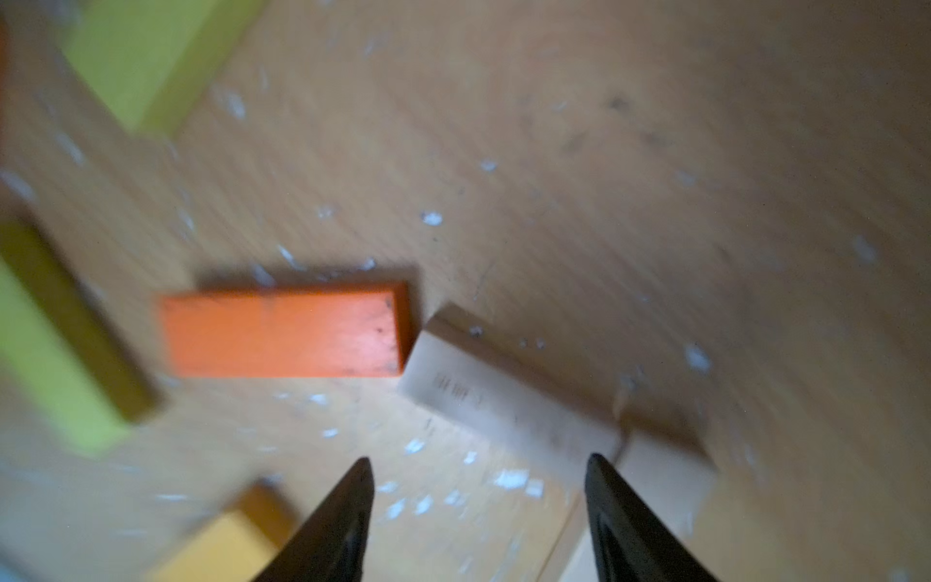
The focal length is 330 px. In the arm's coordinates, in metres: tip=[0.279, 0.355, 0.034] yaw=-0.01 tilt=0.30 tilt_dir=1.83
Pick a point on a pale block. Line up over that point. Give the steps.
Pale block: pixel (504, 403)
Going straight down, the gripper lands at: (474, 440)
Offset right in the image ≈ 0.010 m
Offset up in the image ≈ 0.013 m
Image right, in the arm's axes = (cos(yaw), sin(yaw)) = (cos(-0.01), sin(-0.01)) = (1.000, -0.010)
Image up, in the arm's axes = (-sin(yaw), cos(yaw)) = (0.010, 1.000)
Move = offset right × image right + offset up × image up = 0.010 × (1.000, -0.010) + 0.013 × (0.010, 1.000) = (0.010, 0.013) m
Goal = tip + move = (0.279, 0.355) + (0.010, 0.013) = (0.289, 0.368) m
Length of the move = √(0.010² + 0.013²) = 0.016 m
Lined up before the move (within 0.02 m)? 0.016 < 0.02, so yes
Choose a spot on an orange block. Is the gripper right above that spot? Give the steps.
Orange block: pixel (284, 335)
Going straight down, the gripper lands at: (474, 440)
Offset right in the image ≈ -0.062 m
Offset up in the image ≈ 0.033 m
Image right, in the arm's axes = (cos(yaw), sin(yaw)) = (cos(-0.01), sin(-0.01)) = (1.000, -0.010)
Image up, in the arm's axes = (-sin(yaw), cos(yaw)) = (0.010, 1.000)
Move = offset right × image right + offset up × image up = -0.062 × (1.000, -0.010) + 0.033 × (0.010, 1.000) = (-0.062, 0.034) m
Goal = tip + move = (0.279, 0.355) + (-0.062, 0.034) = (0.217, 0.389) m
Length of the move = √((-0.062)² + 0.034²) = 0.071 m
Lined up (within 0.02 m)? 0.071 ≥ 0.02, so no
